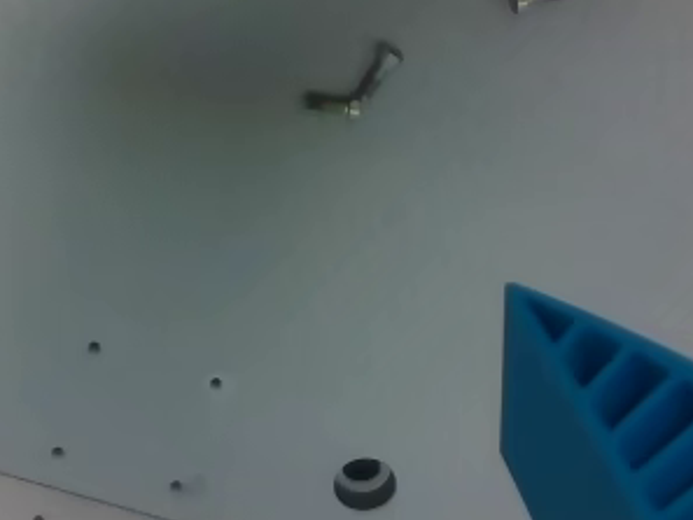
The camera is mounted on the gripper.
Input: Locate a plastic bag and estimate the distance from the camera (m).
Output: There isn't a plastic bag in this view.
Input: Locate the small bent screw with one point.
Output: (374, 73)
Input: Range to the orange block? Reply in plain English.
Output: This image doesn't seem to have an orange block in it.
